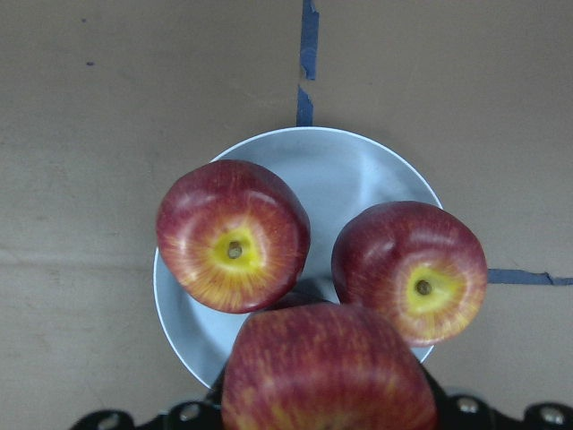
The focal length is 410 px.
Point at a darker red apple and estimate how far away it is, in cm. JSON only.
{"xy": [320, 366], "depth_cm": 10.1}
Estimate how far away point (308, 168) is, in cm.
24.6
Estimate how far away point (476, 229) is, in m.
0.267
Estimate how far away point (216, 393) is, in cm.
11.5
